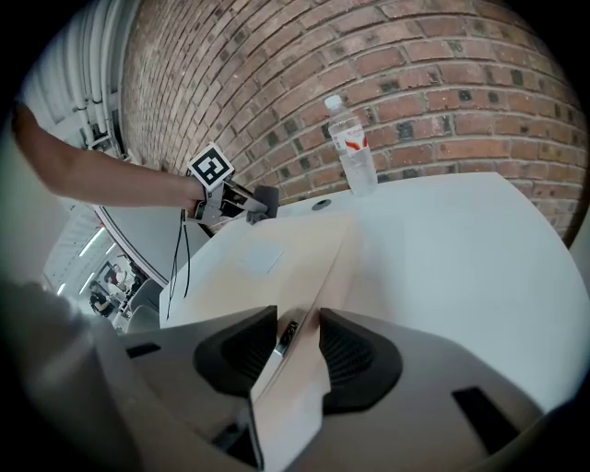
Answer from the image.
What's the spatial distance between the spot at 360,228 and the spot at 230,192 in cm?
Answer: Roughly 26.9 cm in a straight line.
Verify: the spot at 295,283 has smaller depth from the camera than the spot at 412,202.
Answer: yes
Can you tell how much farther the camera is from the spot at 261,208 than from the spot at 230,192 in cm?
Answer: About 5.6 cm.
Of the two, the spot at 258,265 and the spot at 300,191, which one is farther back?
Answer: Looks like the spot at 300,191.
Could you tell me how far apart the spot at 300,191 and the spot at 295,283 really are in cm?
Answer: Best guess: 41.9 cm.
